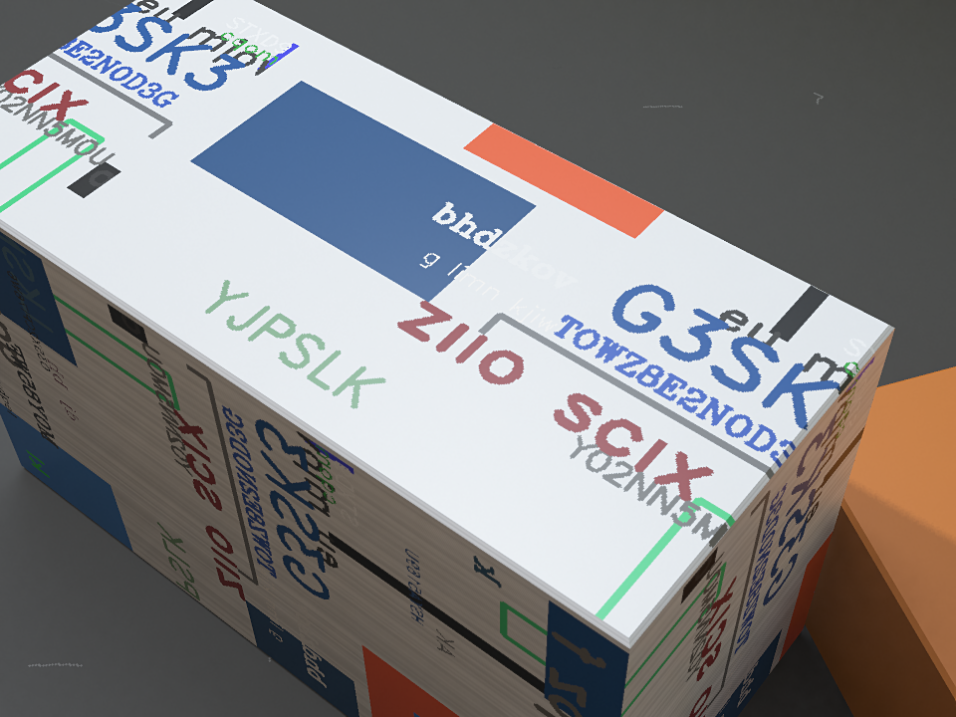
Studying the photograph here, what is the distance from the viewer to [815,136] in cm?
37.2

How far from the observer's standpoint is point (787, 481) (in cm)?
20.4

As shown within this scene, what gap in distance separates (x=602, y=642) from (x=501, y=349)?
48mm

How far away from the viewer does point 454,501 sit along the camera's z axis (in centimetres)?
19.3

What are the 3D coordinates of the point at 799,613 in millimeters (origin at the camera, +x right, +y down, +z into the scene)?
(59, 47, 266)

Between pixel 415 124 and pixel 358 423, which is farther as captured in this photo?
pixel 415 124

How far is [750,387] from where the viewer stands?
0.20 metres

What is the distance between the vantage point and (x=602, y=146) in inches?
14.60

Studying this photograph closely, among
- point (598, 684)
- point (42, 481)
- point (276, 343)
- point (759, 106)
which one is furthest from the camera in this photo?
point (759, 106)

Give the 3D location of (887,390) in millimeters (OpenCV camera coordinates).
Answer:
(74, 6, 264)

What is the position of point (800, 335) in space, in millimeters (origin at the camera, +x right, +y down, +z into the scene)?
(47, -3, 211)

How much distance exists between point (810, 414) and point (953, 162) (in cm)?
18.8

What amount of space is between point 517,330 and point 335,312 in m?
0.03

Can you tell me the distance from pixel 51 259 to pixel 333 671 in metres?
0.09

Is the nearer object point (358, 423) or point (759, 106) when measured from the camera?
point (358, 423)

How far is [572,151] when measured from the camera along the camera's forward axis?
370 millimetres

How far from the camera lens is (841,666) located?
0.27 meters

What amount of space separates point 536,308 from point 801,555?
0.07m

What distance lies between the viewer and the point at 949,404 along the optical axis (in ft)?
0.86

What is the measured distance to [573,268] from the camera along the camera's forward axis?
221 millimetres

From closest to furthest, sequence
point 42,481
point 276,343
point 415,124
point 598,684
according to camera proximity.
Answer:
point 598,684 < point 276,343 < point 415,124 < point 42,481

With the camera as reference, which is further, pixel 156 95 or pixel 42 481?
pixel 42 481

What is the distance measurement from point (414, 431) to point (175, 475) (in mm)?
64
